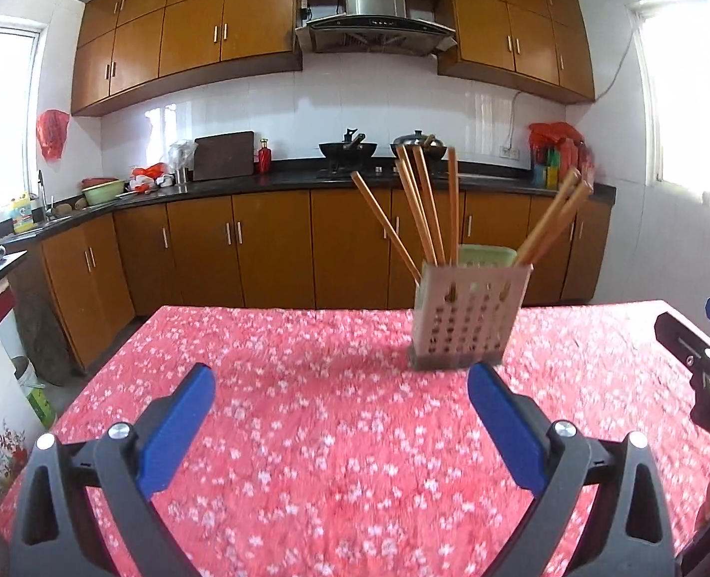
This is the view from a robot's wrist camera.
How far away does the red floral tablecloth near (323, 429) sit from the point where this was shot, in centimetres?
Close to 29.0 centimetres.
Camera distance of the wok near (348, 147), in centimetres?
About 142.3 centimetres from the camera.
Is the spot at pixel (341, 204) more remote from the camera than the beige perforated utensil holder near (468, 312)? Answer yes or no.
Yes
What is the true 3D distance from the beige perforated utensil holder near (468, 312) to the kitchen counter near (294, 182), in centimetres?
My estimate is 123.3 centimetres.
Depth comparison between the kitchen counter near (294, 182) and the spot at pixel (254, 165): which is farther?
Probably the spot at pixel (254, 165).
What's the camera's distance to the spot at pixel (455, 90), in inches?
66.1 inches, roughly.
